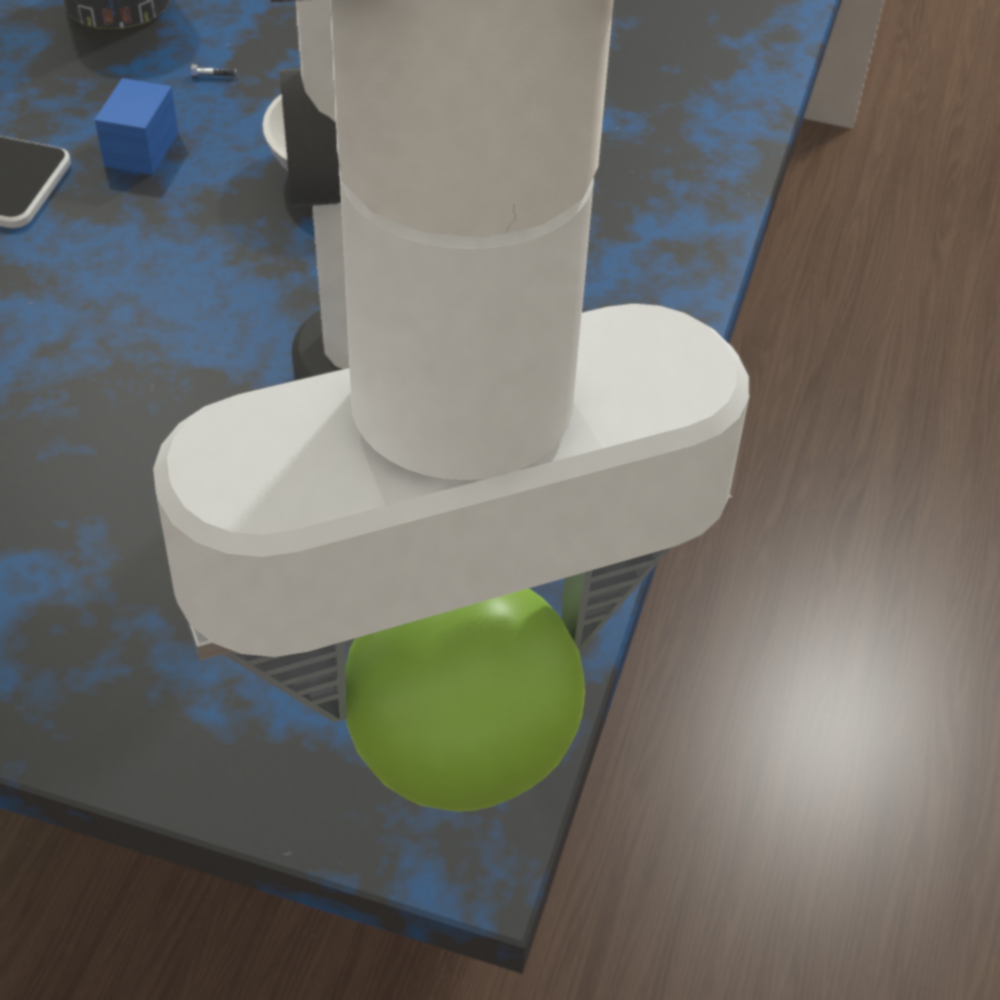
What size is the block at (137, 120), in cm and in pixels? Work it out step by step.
True span ≈ 5.7 cm
Edges: (129, 170), (144, 82)
Span in the image = √((144 − 129)² + (170 − 82)²) = 89 px
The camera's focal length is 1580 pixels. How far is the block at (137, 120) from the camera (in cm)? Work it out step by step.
Depth = focal length × true span / span in the image = 1580 × 5.7 / 89 = 101.2 cm
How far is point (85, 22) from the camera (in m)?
1.10
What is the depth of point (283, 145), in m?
1.00
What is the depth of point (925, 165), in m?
2.04
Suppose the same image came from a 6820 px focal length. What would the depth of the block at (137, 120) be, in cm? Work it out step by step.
Depth = focal length × true span / span in the image = 6820 × 5.7 / 89 = 436.8 cm
